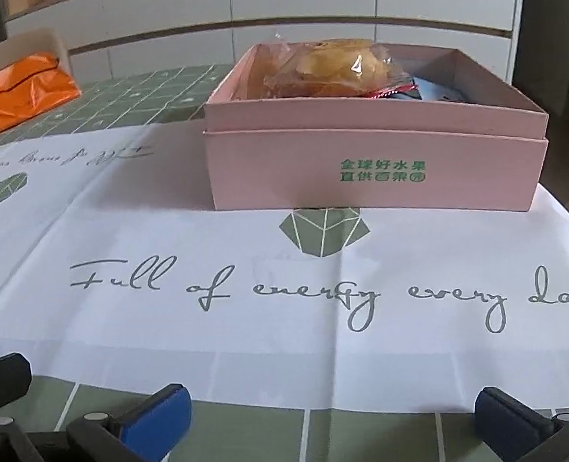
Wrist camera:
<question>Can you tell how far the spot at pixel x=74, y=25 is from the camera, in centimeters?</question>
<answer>119.7 centimeters.</answer>
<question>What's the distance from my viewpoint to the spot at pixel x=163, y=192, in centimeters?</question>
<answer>29.0 centimeters.</answer>
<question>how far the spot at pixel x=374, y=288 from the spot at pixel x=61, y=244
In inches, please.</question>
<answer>7.5 inches.</answer>
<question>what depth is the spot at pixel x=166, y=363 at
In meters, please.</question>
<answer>0.169 meters.</answer>
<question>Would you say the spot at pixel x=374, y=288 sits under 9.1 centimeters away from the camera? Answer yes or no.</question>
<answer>No.</answer>
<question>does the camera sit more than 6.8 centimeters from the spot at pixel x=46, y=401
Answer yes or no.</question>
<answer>Yes.</answer>
